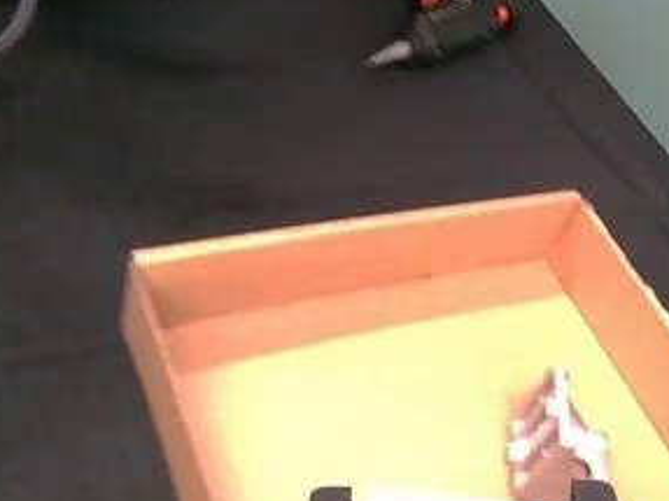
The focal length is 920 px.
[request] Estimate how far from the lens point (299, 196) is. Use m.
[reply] Its depth is about 0.412m.
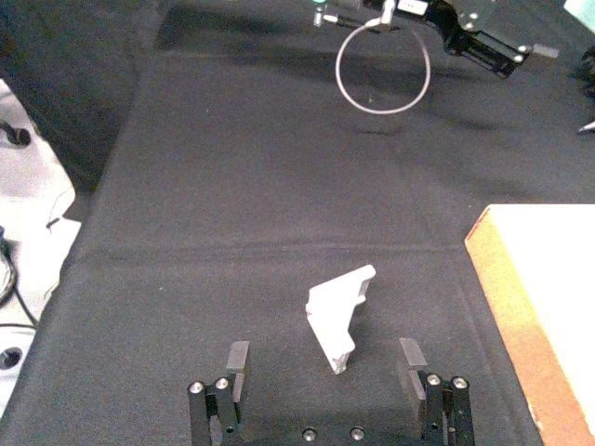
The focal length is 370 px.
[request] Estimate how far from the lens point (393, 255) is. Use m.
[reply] Its depth is about 0.256m.
